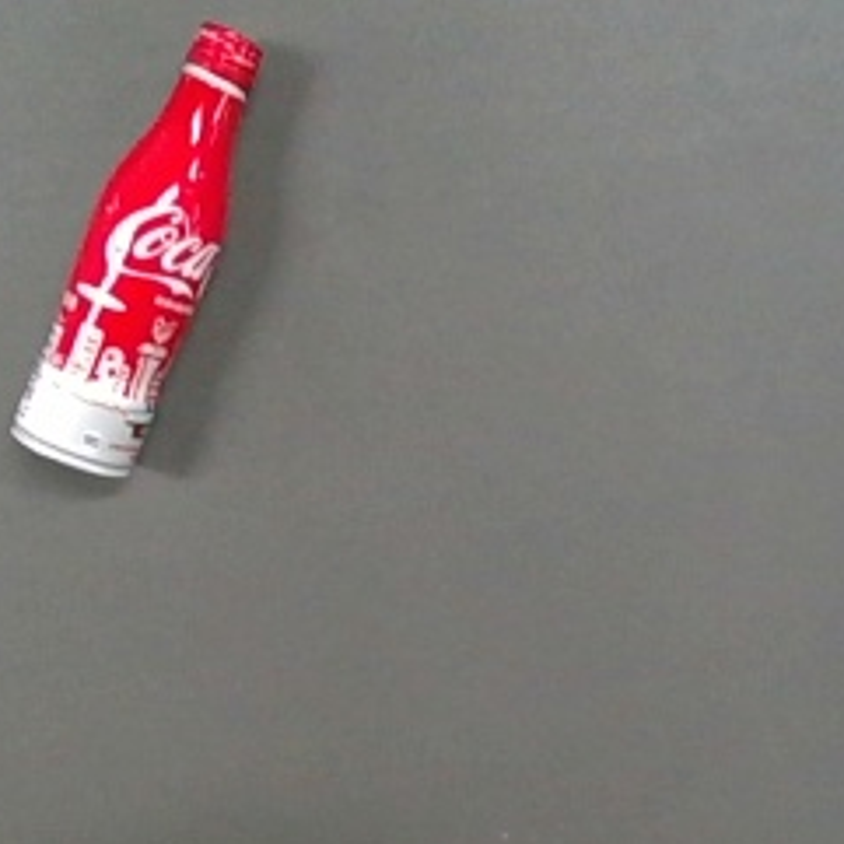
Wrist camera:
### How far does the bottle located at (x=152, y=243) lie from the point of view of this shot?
54.8 cm

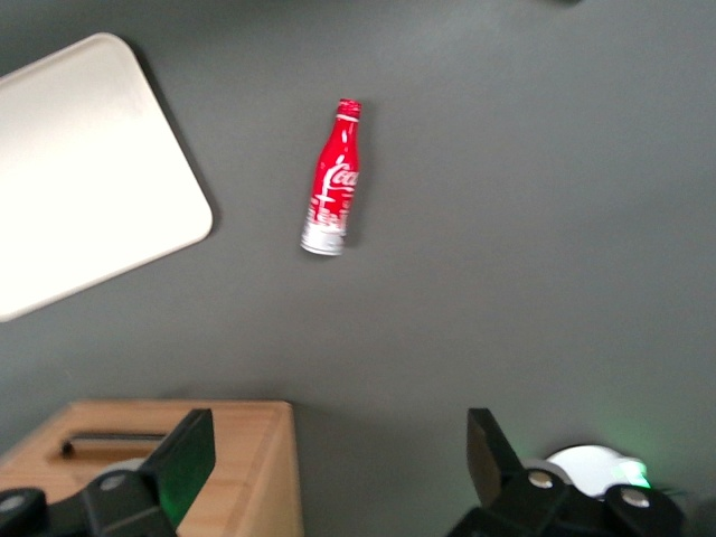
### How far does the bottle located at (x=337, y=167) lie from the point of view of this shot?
50.9 cm

